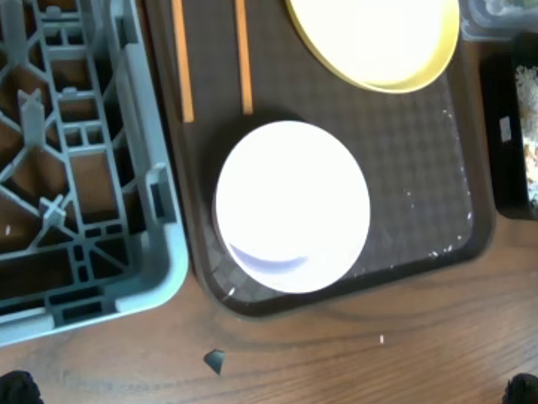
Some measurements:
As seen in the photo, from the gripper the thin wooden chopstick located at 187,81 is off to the left.
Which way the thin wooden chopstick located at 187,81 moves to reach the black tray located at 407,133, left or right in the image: right.
